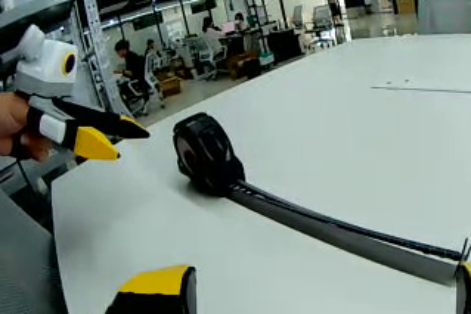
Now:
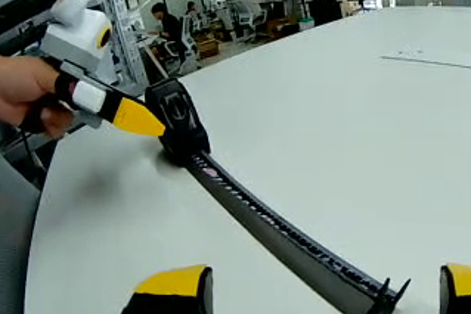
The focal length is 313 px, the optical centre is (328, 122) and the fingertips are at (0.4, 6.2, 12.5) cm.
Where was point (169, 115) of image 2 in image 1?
[208, 148]
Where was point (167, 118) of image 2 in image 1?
[207, 151]
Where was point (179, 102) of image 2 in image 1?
[219, 136]
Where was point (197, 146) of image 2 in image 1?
[233, 177]
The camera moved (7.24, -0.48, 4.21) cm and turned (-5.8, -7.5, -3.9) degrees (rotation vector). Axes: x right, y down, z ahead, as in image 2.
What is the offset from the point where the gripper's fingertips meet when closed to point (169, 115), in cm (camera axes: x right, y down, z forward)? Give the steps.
Match in image 1: (208, 148)
Lens distortion: too large to triangulate
Estimated depth ≈ 28.6 cm
Right of the camera ≈ -16.0 cm
Down from the camera ≈ -0.7 cm
Offset = (right, down, depth) − fingertips = (-16.0, -0.7, 28.6) − (0.4, 6.2, 12.5) = (-16.4, -6.9, 16.1) cm
Between the fingers? no
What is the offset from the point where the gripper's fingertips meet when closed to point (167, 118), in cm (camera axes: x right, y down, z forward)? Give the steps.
Match in image 1: (207, 151)
Lens distortion: too large to triangulate
Estimated depth ≈ 28.5 cm
Right of the camera ≈ -16.1 cm
Down from the camera ≈ -0.4 cm
Offset = (right, down, depth) − fingertips = (-16.1, -0.4, 28.5) − (0.4, 6.2, 12.5) = (-16.5, -6.6, 16.0) cm
Between the fingers? no
